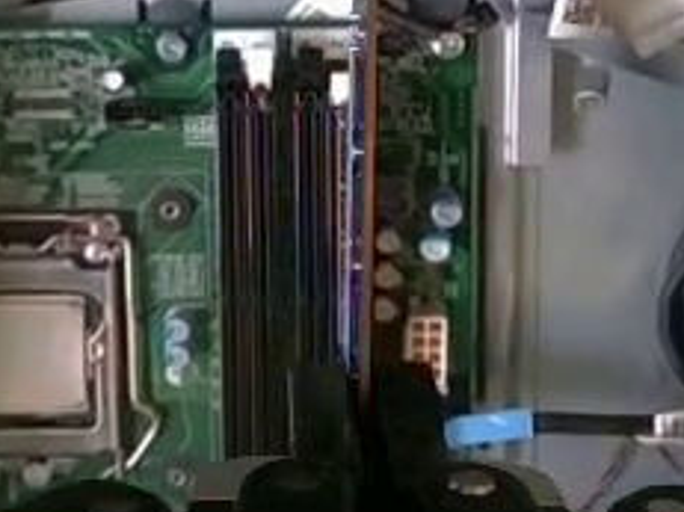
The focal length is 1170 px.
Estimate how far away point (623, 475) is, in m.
0.336
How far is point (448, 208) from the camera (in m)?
0.304
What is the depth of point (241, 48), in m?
0.293
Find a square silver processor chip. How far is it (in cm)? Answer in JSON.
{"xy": [28, 341], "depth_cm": 31.1}
